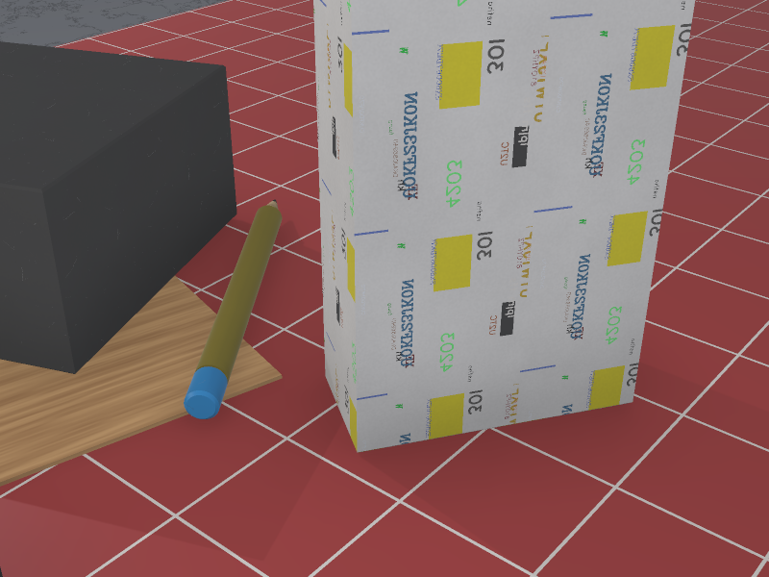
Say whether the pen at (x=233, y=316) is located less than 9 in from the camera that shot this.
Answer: Nope
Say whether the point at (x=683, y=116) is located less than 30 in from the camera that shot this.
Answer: Yep
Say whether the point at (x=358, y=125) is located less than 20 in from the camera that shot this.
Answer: Yep
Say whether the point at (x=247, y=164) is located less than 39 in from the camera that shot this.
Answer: Yep
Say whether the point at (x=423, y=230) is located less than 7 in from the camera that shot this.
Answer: Nope
